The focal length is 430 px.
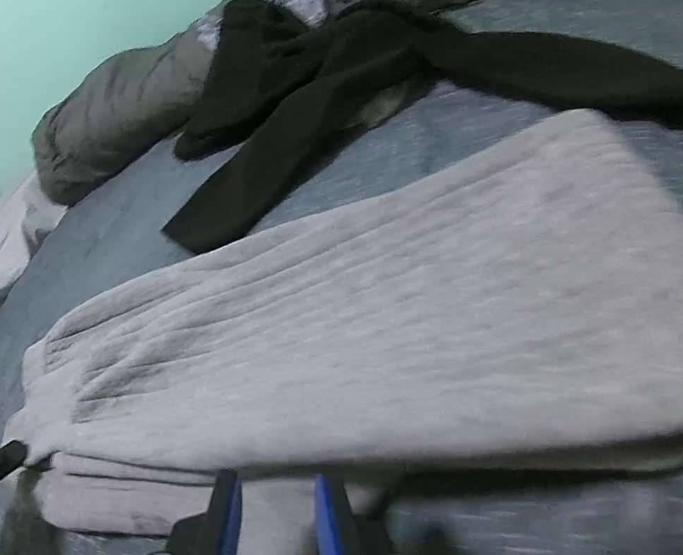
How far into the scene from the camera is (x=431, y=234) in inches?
8.75

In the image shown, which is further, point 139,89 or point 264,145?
point 139,89

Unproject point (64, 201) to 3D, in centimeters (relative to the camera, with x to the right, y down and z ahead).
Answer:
(-71.3, -24.2, 96.9)

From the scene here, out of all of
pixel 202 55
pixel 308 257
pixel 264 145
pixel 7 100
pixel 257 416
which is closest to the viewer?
pixel 257 416

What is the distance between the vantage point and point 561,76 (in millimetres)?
305

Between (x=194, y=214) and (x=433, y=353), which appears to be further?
(x=194, y=214)

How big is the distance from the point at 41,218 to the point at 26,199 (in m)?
0.103

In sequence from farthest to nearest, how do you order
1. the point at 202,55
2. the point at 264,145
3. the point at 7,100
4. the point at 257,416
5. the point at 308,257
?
the point at 7,100
the point at 202,55
the point at 264,145
the point at 308,257
the point at 257,416

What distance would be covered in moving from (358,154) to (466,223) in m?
0.201

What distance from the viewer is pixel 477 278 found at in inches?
7.42

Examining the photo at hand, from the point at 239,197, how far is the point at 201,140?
28.2 centimetres

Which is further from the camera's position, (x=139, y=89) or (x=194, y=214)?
(x=139, y=89)

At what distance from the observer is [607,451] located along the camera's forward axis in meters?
0.107

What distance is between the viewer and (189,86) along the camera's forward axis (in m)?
0.742

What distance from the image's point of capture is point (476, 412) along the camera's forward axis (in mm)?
112

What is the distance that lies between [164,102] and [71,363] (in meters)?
0.654

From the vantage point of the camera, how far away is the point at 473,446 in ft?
0.351

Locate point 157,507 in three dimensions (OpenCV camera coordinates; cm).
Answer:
(-8.9, 11.0, 17.3)

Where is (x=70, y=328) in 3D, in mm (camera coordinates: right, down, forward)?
(-253, 38, 347)

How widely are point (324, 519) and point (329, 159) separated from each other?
358mm

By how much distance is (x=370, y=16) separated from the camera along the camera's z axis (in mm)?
412

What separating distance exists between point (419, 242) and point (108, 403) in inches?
8.25

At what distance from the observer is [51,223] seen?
981 millimetres
